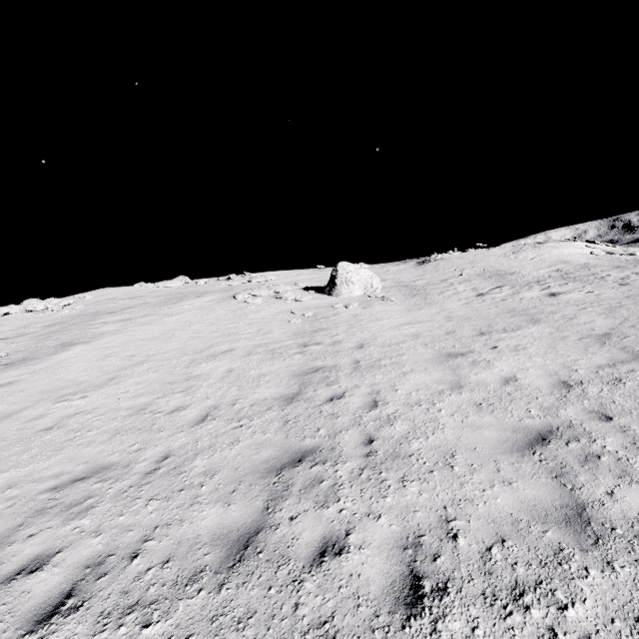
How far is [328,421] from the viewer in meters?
6.91

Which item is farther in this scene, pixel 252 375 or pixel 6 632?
pixel 252 375

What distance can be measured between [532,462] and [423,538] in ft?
7.31

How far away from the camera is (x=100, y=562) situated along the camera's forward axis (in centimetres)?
426

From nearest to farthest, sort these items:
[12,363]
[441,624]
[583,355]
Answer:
[441,624] → [583,355] → [12,363]

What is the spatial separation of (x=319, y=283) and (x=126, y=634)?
907 inches

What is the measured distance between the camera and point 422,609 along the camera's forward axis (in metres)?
3.11

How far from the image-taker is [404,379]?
330 inches

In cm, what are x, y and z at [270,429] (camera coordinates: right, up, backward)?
(-107, -240, -694)

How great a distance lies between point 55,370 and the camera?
12.2m

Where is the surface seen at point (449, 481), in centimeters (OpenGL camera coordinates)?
(192, -239, -471)

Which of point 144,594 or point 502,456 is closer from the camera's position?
point 144,594

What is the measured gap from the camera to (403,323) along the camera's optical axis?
44.3 ft

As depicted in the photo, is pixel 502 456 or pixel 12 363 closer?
pixel 502 456

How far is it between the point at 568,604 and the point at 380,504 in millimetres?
2107

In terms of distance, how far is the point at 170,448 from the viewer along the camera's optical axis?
22.2 feet

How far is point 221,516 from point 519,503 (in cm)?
412

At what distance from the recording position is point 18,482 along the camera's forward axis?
6.29m

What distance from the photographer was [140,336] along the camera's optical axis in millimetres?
15258

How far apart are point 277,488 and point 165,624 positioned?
206cm

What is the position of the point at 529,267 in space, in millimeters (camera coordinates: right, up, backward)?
(15798, 3940, -24016)

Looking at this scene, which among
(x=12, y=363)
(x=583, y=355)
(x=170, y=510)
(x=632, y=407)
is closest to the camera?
(x=170, y=510)

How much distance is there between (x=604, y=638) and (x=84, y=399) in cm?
1176
